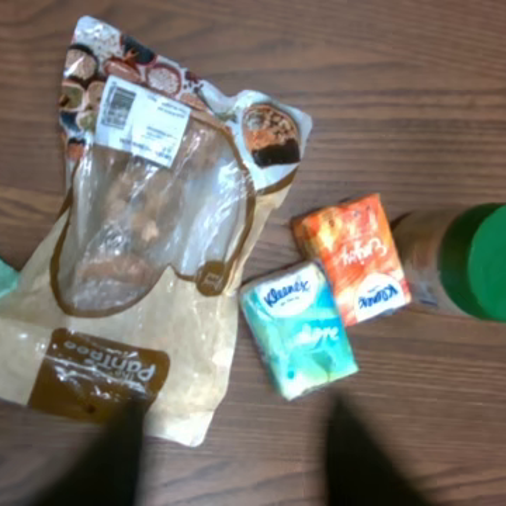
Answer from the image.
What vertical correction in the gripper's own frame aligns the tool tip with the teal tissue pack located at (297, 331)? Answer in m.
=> down by 0.093 metres
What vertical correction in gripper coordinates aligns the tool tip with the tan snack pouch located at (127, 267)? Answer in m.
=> down by 0.050 metres
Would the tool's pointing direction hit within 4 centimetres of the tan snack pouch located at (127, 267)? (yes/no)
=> no
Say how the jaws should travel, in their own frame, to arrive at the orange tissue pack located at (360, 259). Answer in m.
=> right by 0.092 metres, down by 0.056 metres, forward by 0.185 metres
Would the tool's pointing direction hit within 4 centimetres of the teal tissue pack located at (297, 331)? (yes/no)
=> no
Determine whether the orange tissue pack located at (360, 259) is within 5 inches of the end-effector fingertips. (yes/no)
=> no
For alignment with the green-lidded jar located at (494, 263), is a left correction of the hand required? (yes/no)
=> no
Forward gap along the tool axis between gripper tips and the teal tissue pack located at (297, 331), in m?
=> 0.160 metres
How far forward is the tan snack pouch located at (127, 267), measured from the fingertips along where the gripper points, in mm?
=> 161 millimetres
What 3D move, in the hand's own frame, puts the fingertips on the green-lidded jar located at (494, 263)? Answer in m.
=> right by 0.147 metres, down by 0.037 metres, forward by 0.141 metres
